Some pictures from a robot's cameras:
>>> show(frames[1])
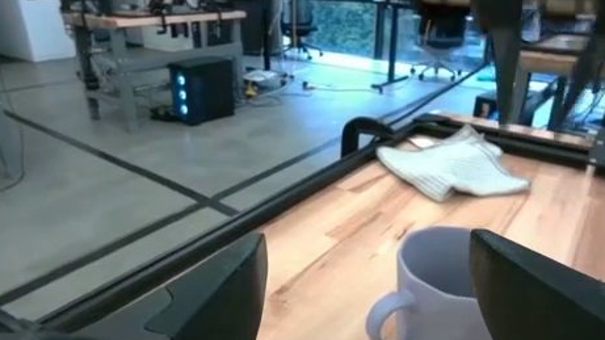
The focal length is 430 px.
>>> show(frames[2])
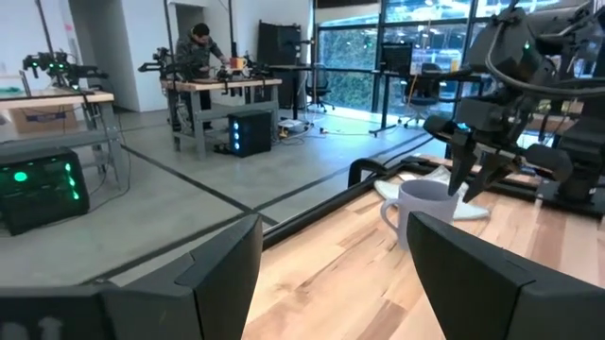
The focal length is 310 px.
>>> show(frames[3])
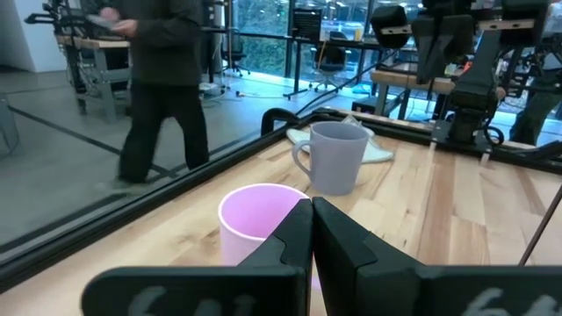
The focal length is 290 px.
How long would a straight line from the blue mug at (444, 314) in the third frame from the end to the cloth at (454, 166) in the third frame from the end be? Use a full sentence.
The straight-line distance between the blue mug at (444, 314) in the third frame from the end and the cloth at (454, 166) in the third frame from the end is 0.41 meters.
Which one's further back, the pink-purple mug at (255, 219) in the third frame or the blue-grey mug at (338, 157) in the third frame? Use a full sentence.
Of the pink-purple mug at (255, 219) in the third frame and the blue-grey mug at (338, 157) in the third frame, the one with the larger depth is the blue-grey mug.
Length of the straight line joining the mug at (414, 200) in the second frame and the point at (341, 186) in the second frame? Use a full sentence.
The point at (341, 186) in the second frame lies at a distance from the mug at (414, 200) in the second frame of about 2.30 meters.
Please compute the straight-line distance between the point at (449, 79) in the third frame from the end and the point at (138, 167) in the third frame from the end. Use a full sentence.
From the point at (449, 79) in the third frame from the end to the point at (138, 167) in the third frame from the end it is 3.38 meters.
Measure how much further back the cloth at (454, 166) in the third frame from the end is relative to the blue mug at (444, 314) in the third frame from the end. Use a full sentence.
The cloth at (454, 166) in the third frame from the end sits deeper in the scene than the blue mug at (444, 314) in the third frame from the end, by 0.38 meters.
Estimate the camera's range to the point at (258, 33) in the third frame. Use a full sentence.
Relative to the camera, the point at (258, 33) in the third frame sits at a depth of 4.82 meters.
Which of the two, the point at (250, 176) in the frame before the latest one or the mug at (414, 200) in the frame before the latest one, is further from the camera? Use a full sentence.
Comparing the mug at (414, 200) in the frame before the latest one and the point at (250, 176) in the frame before the latest one, the more distant object is the point at (250, 176) in the frame before the latest one.
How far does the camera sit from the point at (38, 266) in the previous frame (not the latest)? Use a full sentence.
Looking through the camera, the point at (38, 266) in the previous frame (not the latest) is about 1.70 meters away.
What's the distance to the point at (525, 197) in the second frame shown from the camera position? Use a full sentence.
Relative to the camera, the point at (525, 197) in the second frame shown sits at a depth of 0.67 meters.
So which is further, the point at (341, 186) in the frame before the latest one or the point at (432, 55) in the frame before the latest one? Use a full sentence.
Given the point at (341, 186) in the frame before the latest one and the point at (432, 55) in the frame before the latest one, the farther one from the lens is the point at (432, 55) in the frame before the latest one.
